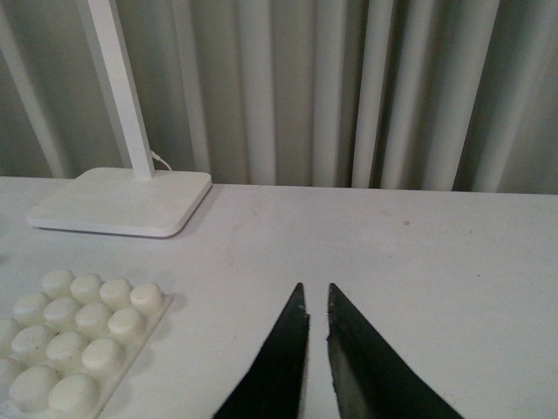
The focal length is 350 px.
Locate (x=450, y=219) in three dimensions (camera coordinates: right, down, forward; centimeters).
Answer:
(22.4, 0.7, 45.3)

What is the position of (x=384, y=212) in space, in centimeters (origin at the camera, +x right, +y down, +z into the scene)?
(14.3, -0.2, 47.1)

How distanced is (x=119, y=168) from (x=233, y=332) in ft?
1.248

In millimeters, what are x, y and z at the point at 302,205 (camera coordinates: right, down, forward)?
(33, -12, 489)

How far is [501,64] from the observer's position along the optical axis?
446mm

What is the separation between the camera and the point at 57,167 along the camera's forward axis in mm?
606

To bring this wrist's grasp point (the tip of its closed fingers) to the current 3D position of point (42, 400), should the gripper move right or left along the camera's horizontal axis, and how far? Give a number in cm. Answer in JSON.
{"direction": "left", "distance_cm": 16.2}

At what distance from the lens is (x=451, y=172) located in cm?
50.6

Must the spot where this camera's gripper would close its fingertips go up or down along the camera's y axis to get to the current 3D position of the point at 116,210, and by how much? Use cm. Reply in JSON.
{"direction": "up", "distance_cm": 2.6}

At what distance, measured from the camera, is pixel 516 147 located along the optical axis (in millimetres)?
487

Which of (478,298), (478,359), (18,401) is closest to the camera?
(18,401)

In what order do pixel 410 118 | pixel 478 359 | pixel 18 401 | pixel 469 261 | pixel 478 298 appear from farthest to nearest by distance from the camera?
pixel 410 118, pixel 469 261, pixel 478 298, pixel 478 359, pixel 18 401

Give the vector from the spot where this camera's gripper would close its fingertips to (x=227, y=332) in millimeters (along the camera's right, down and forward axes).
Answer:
(-53, 79, 199)

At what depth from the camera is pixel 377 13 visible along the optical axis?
423mm

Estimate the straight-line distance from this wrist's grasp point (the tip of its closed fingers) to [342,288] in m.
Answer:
0.255

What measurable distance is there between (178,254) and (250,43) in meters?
0.300

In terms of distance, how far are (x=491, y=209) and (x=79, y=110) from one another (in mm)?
651

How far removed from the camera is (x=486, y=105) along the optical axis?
1.568 ft

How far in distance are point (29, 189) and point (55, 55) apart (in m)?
0.211

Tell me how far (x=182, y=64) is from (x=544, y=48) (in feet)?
1.506

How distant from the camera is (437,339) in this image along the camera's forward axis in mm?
291

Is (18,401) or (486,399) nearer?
(18,401)

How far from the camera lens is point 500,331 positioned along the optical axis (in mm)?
298

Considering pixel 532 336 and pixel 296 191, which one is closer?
pixel 532 336

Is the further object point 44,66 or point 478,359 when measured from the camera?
point 44,66

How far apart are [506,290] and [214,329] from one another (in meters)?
0.285

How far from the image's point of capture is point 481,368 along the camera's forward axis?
26.7 cm
